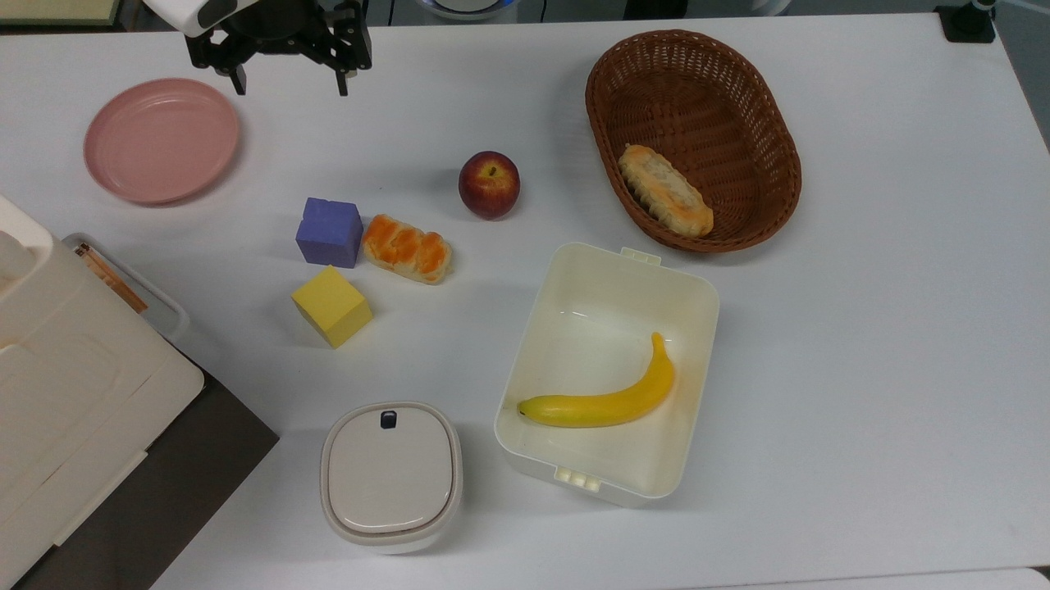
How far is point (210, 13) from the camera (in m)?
0.496
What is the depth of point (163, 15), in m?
0.488
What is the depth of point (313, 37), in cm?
61.1
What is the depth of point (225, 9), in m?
0.503
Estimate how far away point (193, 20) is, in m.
0.488
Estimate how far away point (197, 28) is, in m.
0.497
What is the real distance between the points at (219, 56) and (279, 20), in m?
0.114
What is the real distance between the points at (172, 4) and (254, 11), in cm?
7.0
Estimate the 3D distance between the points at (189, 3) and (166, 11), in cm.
1.7
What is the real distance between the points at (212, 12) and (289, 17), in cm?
7.1
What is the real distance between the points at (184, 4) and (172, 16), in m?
0.012
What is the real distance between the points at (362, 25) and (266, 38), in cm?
9.0
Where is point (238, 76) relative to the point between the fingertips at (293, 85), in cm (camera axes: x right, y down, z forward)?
-4.0, 0.1, -3.2
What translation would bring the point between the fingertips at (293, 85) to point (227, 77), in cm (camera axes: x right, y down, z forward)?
-5.0, 0.1, -3.0
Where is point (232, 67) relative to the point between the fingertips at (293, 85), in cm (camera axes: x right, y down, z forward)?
-3.7, -0.1, -5.1
